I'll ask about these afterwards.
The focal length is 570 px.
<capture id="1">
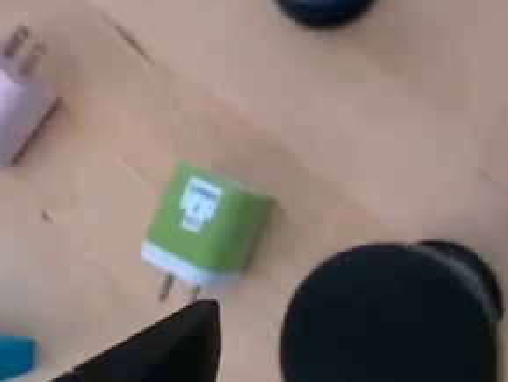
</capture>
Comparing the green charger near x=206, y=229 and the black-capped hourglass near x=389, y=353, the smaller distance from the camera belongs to the black-capped hourglass.
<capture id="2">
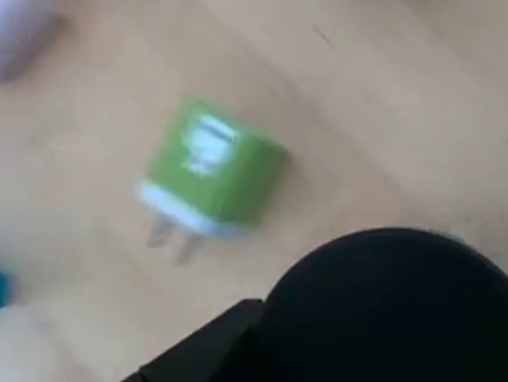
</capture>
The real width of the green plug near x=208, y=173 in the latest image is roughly 4 cm.
